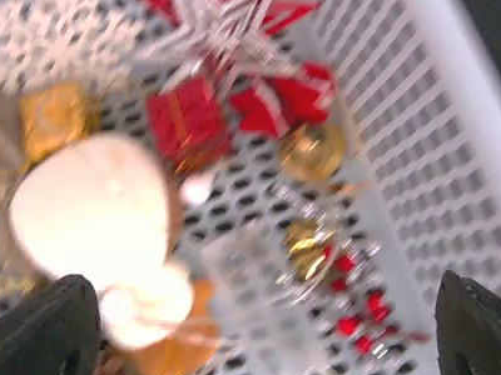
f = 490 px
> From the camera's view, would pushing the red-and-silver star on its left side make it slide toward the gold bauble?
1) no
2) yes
2
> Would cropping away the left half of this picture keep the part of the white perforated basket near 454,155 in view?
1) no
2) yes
2
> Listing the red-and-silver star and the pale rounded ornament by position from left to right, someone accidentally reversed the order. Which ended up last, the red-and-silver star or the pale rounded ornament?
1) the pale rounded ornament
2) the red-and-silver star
1
